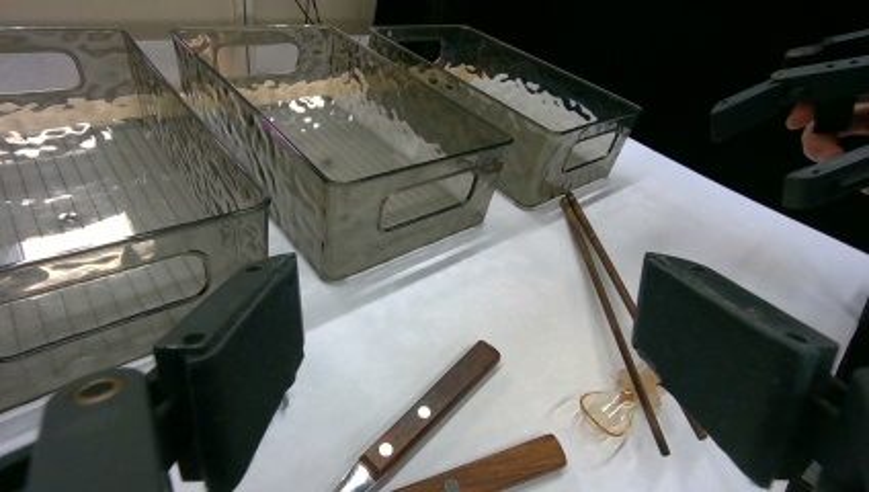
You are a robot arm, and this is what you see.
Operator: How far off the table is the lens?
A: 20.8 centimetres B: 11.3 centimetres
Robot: A
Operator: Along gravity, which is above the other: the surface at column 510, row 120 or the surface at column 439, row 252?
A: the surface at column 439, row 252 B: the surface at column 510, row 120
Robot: B
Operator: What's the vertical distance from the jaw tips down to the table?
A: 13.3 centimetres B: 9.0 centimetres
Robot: A
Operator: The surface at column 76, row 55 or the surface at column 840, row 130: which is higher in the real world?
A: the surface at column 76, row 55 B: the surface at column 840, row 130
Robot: B
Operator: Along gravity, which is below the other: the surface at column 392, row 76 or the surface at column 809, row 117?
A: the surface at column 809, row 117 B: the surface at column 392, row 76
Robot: B
